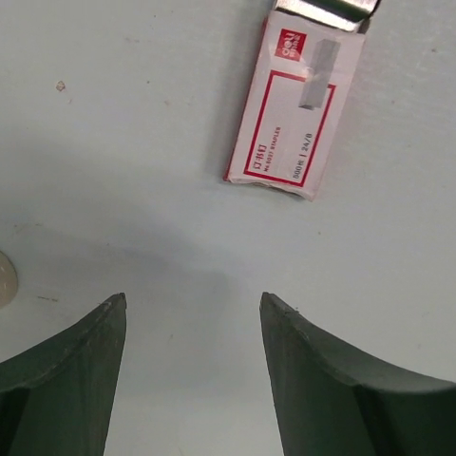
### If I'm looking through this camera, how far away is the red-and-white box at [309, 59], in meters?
It's about 0.138 m away.

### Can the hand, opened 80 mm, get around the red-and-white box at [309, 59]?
yes

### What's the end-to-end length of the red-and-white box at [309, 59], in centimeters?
About 6.2 cm, I think.

